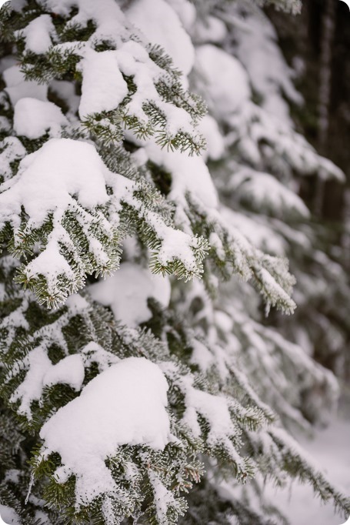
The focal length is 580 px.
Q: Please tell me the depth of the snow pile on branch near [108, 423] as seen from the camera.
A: around 909 mm
